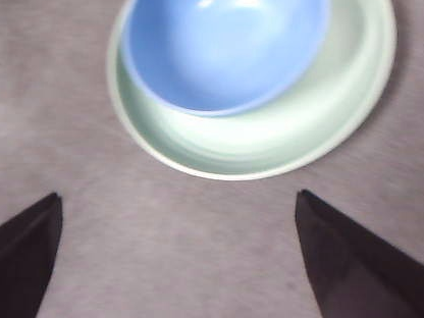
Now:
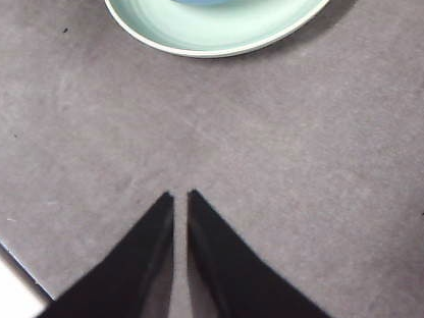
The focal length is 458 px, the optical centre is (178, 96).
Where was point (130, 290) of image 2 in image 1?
on the gripper
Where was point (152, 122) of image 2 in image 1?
[81, 138]
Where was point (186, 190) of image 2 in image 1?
[117, 194]
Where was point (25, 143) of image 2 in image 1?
out of view
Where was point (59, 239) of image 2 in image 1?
hidden
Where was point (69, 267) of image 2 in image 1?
hidden
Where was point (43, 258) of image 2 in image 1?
hidden
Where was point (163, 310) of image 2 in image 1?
on the gripper
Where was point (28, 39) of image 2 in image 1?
out of view
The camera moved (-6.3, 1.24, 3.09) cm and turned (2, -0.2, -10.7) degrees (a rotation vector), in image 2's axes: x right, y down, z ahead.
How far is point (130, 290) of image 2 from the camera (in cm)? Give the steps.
In image 1: it moves with the camera, so can't triangulate
Depth by eye ≈ 7.6 cm
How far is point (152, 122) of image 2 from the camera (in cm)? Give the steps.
In image 1: (81, 138)
Lens distortion: small
Without the rotation = (81, 138) rotated by (-2, 0.2, 10.7) degrees = (75, 135)
Shift in x = 75 - 152 = -77 px
Pixels from centre = 75 - 178 = -103 px
Depth = (focal length * move right - pixels from centre * move ahead) / shift = (458 * (-6.3) - (-103) * 3.09) / (-77) = (-2885.4 - (-318.27)) / (-77) = -2567.13 / (-77) = 33.3 cm
